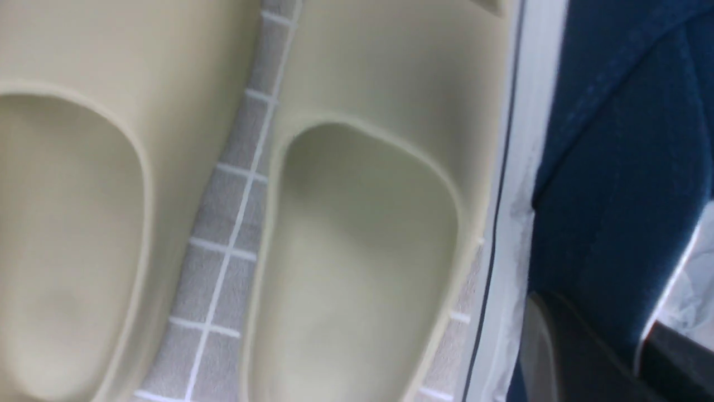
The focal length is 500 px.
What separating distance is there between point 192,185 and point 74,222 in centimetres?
7.2

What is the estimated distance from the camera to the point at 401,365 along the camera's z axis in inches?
9.31

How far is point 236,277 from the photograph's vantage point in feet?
0.872

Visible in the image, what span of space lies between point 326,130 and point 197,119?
0.055 m

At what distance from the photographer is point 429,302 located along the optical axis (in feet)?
0.772

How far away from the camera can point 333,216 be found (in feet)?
0.791

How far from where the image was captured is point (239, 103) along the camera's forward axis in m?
0.253

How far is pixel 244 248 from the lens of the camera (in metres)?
0.265

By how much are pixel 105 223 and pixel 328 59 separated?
14.2cm

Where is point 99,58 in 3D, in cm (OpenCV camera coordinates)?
(-9.5, -5.4, 18.6)

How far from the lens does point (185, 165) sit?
21.2 centimetres

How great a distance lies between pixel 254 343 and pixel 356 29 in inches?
5.52

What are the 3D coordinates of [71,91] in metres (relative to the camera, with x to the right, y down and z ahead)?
(-0.102, -0.040, 0.181)

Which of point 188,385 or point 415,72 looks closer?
point 415,72

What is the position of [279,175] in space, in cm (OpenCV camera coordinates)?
(-3.0, -1.2, 19.8)

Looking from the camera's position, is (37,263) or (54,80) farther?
(37,263)

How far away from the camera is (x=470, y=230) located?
20.3 centimetres

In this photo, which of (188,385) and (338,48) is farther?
(188,385)

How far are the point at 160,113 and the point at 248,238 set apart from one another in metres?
0.090

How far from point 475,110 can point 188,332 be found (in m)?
0.184

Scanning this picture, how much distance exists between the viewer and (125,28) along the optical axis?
0.192 metres
